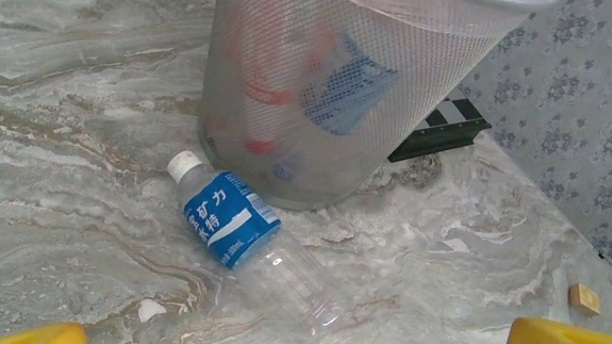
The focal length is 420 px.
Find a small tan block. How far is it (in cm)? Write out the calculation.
Location: (582, 297)
Edges: (568, 299), (599, 299)
Size in pixels = 599 - 568 = 31 px
Actual size ≈ 3.8 cm
Depth = focal length * actual size / size in pixels = 420 * 3.8 / 31 = 51.5 cm
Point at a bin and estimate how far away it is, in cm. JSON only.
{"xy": [263, 47], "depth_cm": 30.4}
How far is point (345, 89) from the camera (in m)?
0.312
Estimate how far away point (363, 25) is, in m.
0.258
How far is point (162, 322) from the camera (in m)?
0.344
